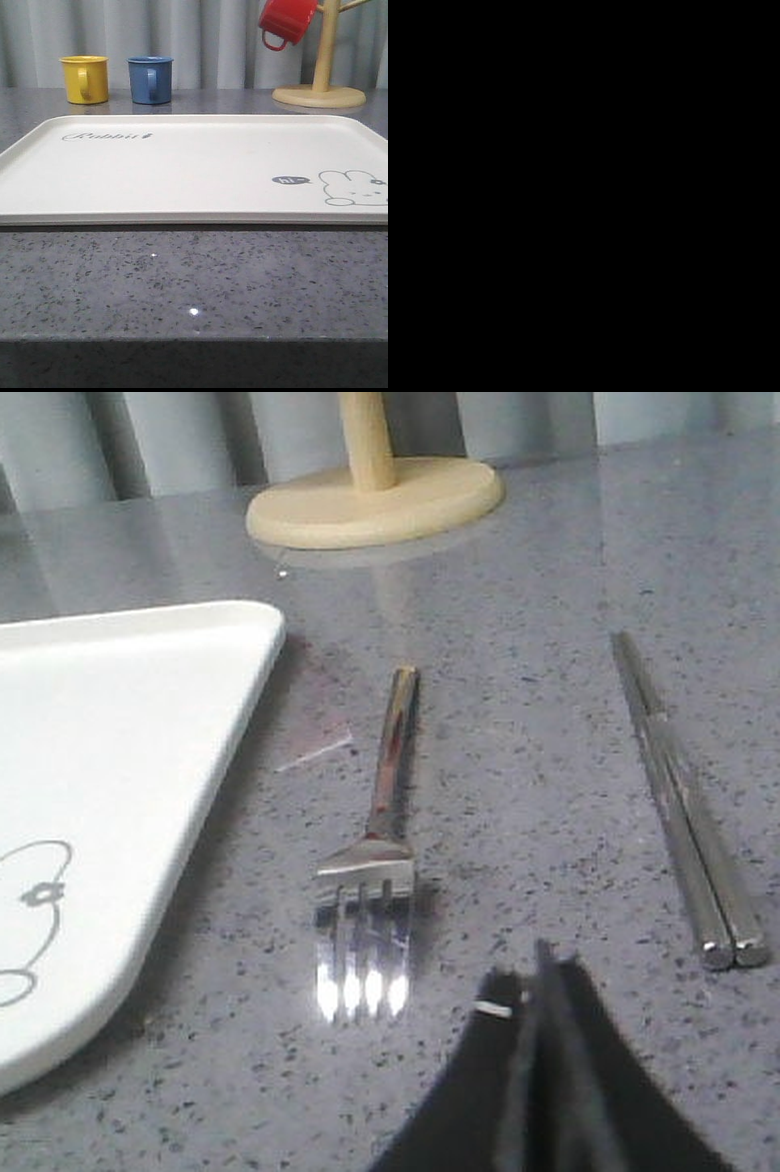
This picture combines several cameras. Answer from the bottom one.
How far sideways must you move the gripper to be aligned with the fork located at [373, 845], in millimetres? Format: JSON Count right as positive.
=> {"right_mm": -44}
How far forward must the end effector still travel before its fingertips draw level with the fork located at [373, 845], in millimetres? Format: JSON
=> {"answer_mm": 143}
